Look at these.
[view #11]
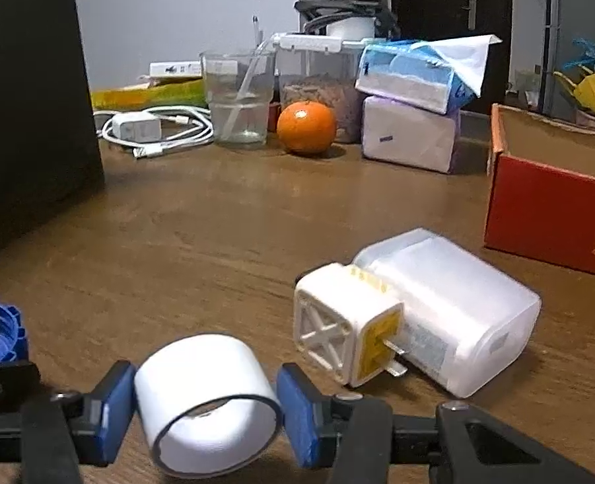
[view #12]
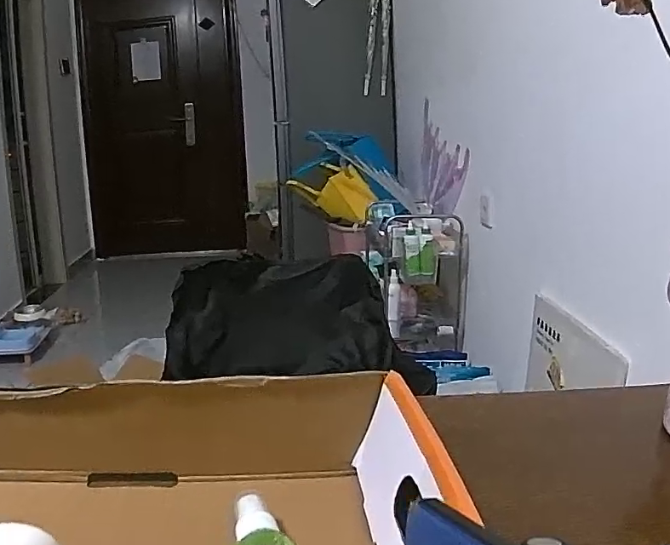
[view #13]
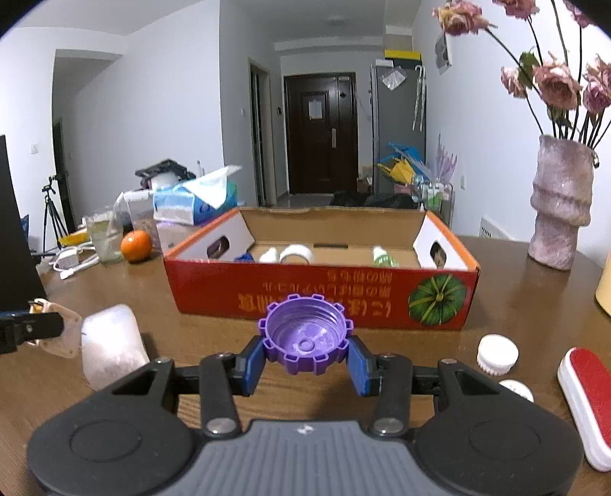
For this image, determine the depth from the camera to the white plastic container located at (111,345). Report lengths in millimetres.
200 mm
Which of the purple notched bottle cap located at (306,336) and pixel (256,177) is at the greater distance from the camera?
Pixel (256,177)
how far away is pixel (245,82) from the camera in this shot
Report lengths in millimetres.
2743 mm
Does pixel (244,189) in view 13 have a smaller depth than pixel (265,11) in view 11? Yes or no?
No
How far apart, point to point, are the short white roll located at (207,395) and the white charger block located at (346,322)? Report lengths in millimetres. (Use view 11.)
101 mm
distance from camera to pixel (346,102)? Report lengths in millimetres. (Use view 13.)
3911 mm
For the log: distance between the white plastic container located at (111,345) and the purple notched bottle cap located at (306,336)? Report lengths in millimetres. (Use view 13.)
178 mm
